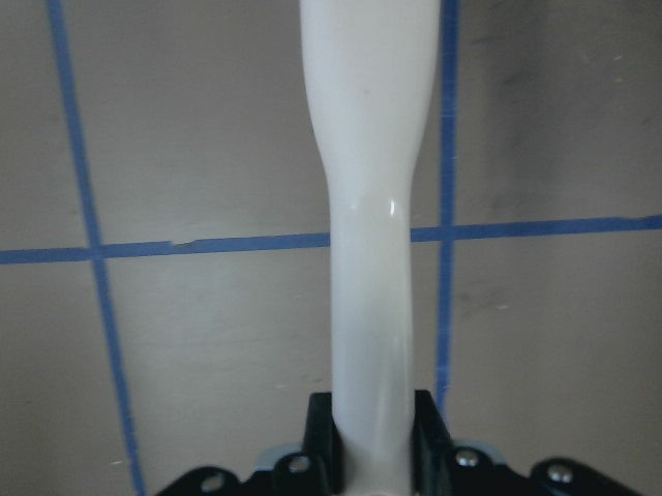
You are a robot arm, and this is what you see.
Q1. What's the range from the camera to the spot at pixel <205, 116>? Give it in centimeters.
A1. 30.8 cm

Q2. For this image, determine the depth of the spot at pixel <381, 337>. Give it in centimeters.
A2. 13.5 cm

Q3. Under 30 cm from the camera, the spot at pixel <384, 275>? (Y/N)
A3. Y

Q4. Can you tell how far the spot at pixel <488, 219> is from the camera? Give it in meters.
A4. 0.322 m

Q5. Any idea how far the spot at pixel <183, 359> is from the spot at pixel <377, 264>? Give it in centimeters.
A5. 26.8 cm

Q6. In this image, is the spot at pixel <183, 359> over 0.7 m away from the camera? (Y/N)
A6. N

